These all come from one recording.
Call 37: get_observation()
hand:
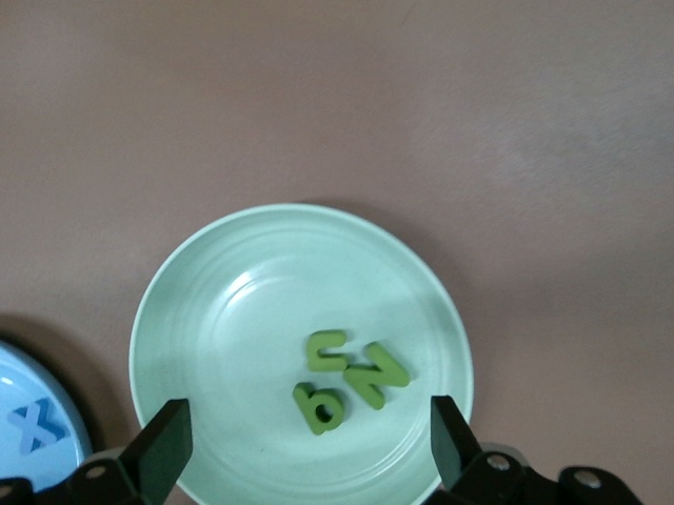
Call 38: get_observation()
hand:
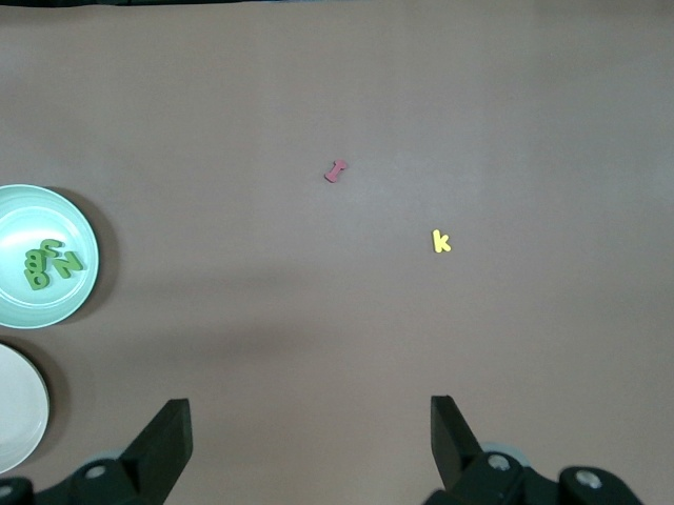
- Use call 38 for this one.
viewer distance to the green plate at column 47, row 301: 57.7 cm
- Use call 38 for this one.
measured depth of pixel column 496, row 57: 59.1 cm
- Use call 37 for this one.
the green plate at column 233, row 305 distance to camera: 25.4 cm
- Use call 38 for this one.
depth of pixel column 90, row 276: 56.7 cm
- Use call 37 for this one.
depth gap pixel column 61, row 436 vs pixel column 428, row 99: 4.4 cm
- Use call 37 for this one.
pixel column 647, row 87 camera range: 21.5 cm
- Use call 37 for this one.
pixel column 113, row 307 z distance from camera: 27.2 cm
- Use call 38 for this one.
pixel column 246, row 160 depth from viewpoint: 58.4 cm
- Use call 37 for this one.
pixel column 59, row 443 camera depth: 27.7 cm
